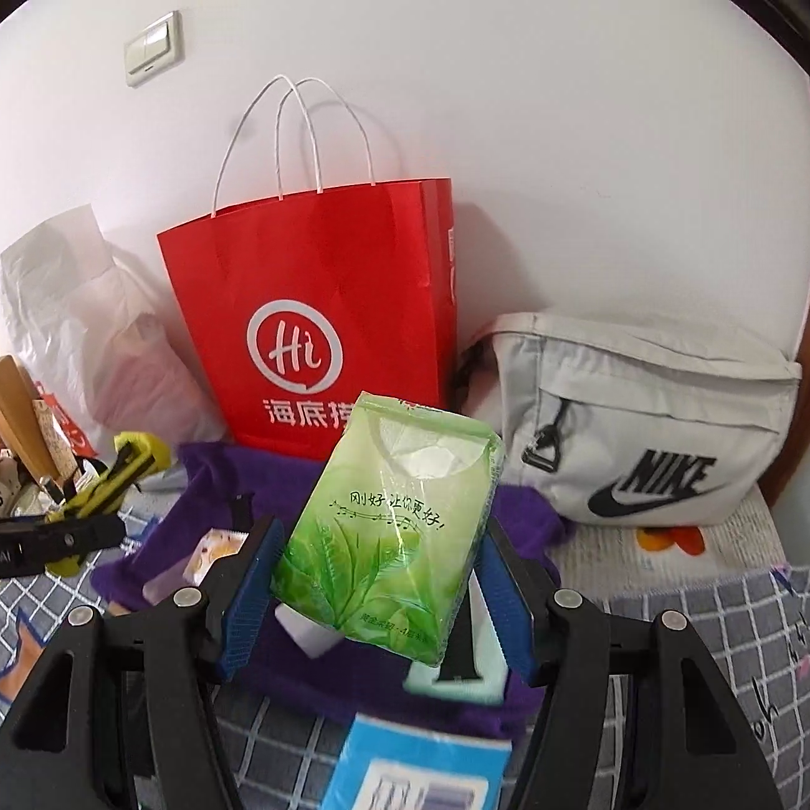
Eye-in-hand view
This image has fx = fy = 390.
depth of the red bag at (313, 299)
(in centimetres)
I'd say 26.8 cm.
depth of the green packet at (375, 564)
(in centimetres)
I'd say 9.7 cm.
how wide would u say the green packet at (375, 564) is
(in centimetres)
Best guess: 4.8 cm.
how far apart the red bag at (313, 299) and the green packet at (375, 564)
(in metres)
It comes to 0.219 m.
